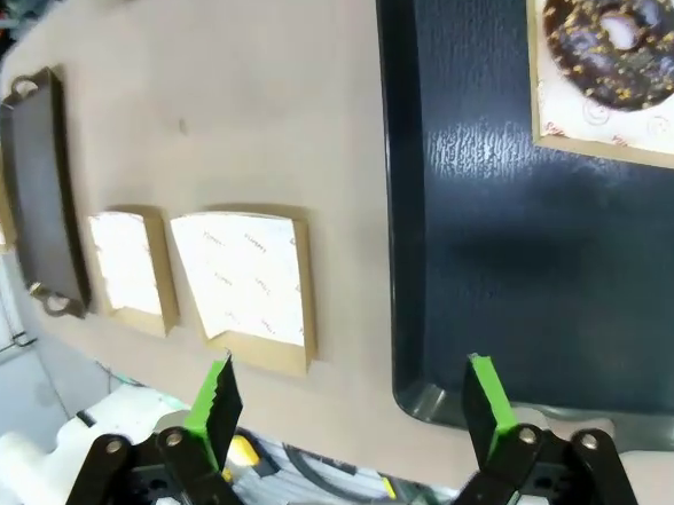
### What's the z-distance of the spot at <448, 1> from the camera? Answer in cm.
around 24 cm

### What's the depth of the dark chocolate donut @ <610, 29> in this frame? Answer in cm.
around 17 cm

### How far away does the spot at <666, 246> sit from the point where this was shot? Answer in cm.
around 21 cm

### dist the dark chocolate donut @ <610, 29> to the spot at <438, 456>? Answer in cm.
around 36 cm

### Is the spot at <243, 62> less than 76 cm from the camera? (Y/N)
Y

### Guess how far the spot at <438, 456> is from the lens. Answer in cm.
around 35 cm

